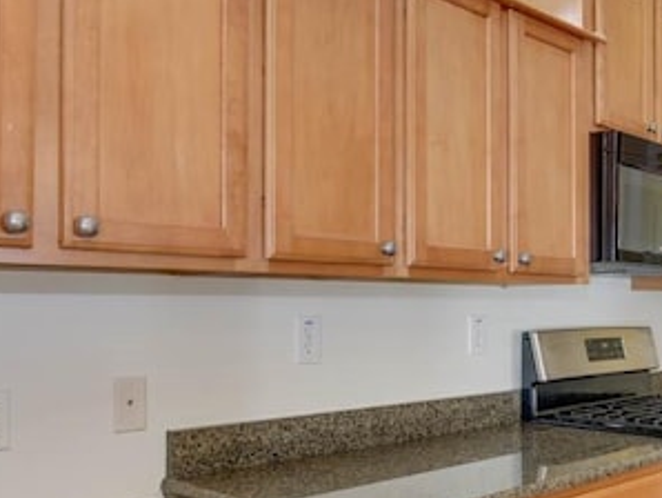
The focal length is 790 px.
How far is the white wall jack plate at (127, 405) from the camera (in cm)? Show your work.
Edges: (130, 377), (129, 432)
Physical span ~ 12.0 cm
Apparent span = sqrt((130 - 129)**2 + (432 - 377)**2) = 55 px
Distance from the camera = focal length * physical span / apparent span = 790 * 12.0 / 55 = 172.4 cm
